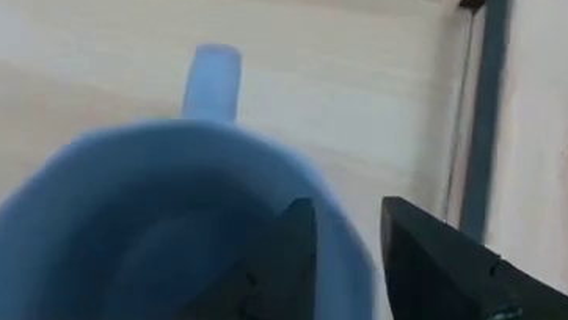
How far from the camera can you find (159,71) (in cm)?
22.2

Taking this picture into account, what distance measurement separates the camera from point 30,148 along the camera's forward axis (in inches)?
8.20

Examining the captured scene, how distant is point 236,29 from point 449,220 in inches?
5.03

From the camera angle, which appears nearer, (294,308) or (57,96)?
(294,308)

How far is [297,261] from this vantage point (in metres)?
0.077

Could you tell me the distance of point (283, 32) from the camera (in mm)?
234

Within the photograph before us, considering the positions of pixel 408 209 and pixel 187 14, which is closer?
pixel 408 209

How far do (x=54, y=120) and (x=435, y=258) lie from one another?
0.599 ft

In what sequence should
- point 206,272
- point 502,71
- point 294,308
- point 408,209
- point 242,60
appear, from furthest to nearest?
point 242,60
point 502,71
point 206,272
point 408,209
point 294,308

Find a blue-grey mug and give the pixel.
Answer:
(142, 236)

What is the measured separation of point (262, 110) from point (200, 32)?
0.152 feet

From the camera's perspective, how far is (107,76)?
21.9 centimetres

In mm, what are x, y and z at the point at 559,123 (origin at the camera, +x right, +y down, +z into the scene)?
(226, -30, 408)

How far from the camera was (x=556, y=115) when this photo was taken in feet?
1.344

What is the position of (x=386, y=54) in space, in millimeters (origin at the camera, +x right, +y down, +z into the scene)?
(49, -50, 238)

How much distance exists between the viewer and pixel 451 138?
23.2 centimetres

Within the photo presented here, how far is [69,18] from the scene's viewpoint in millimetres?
222

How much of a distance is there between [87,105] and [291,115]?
0.087m
